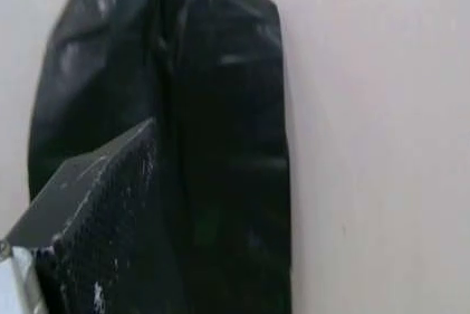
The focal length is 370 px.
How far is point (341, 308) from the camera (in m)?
0.509
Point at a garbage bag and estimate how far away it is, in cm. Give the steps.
Pixel: (165, 37)
Edges: (33, 118), (284, 115)
Apparent size = √((284 - 33)² + (118 - 115)²) = 251 px
Physical size ≈ 31.2 cm
Distance = focal length × physical size / apparent size = 370 × 31.2 / 251 = 46.0 cm
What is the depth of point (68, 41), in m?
0.467
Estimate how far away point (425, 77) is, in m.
0.479
